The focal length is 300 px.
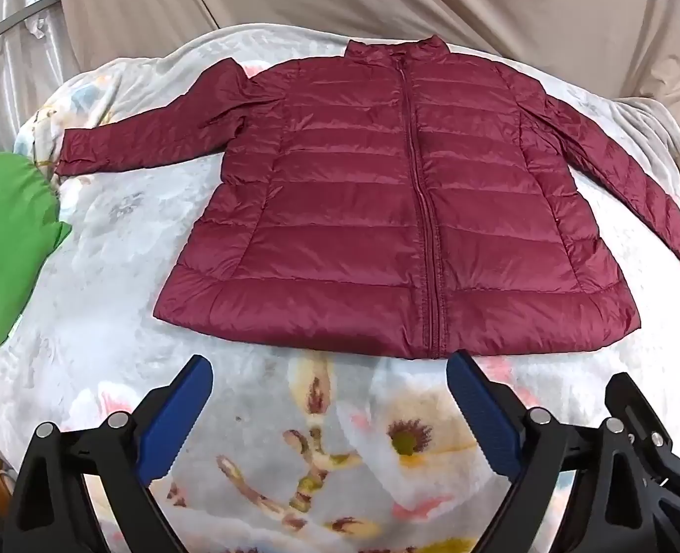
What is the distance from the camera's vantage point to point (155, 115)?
42.2cm

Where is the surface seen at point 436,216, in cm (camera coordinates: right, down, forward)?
(10.2, -6.3, 30.2)

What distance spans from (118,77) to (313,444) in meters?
0.748

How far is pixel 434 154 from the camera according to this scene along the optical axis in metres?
0.364

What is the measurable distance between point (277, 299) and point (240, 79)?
1.266 ft

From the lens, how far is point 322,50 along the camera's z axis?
1.573 feet

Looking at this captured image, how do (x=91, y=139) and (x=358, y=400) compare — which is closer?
(x=358, y=400)

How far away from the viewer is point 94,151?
378 mm

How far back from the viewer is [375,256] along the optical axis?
0.911 feet

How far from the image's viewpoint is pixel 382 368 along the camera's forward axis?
241mm

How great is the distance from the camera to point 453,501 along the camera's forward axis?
18.5cm

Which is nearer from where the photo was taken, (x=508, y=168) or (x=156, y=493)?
(x=156, y=493)

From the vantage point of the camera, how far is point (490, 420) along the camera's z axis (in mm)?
75

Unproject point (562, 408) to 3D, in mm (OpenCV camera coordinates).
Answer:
(227, 134, 225)

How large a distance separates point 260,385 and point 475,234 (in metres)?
0.250

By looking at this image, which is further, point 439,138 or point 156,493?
point 439,138

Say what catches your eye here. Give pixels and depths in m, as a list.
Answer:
- flat jacket [392,203]: 0.313 m

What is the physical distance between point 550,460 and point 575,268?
1.069 feet
